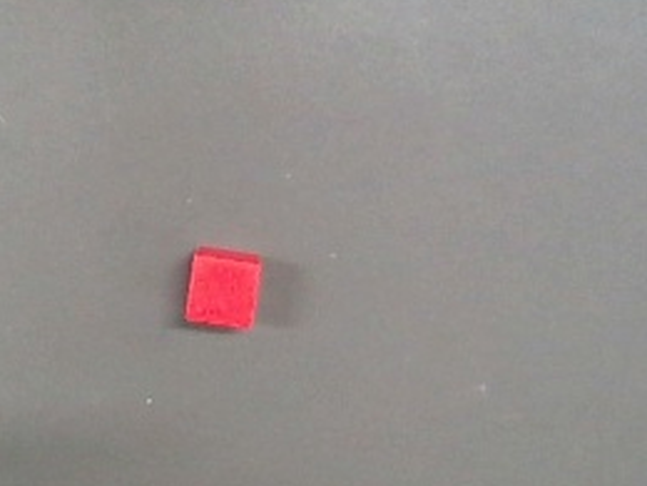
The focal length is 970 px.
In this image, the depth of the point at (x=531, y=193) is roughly 55.6 cm.
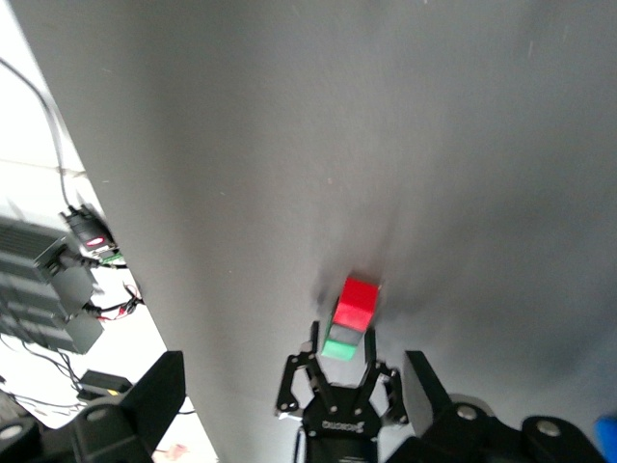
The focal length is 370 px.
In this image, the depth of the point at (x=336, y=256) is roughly 37.3 cm.
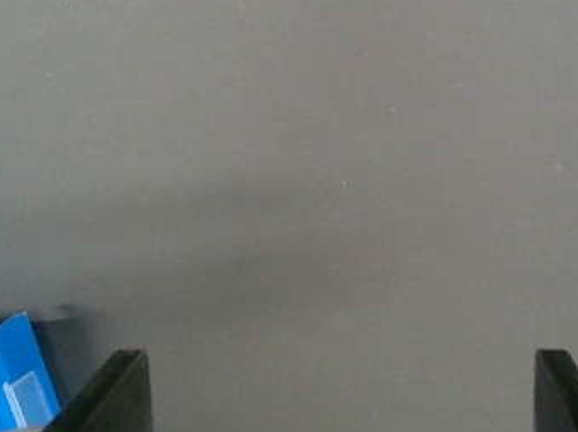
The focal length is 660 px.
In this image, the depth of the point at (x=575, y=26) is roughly 51.7 cm.
